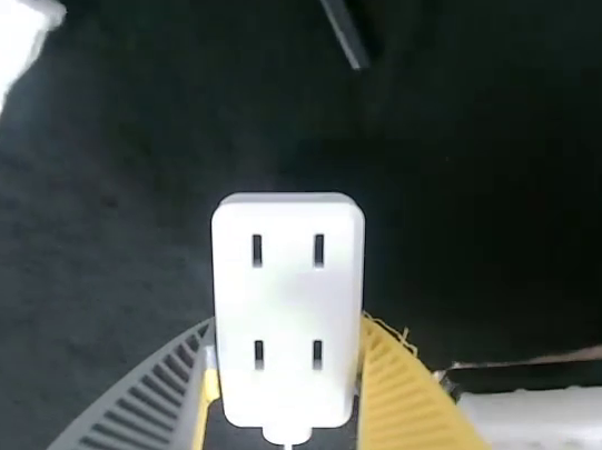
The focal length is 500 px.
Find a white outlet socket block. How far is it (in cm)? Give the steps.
Pixel: (289, 249)
Edges: (216, 318), (359, 318)
Size in pixels = 359 - 216 = 143 px
True size ≈ 3.1 cm
Distance from the camera = focal length * true size / size in pixels = 500 * 3.1 / 143 = 10.8 cm
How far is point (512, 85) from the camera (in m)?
0.12
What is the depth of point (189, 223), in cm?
13.8
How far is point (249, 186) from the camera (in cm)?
13.3
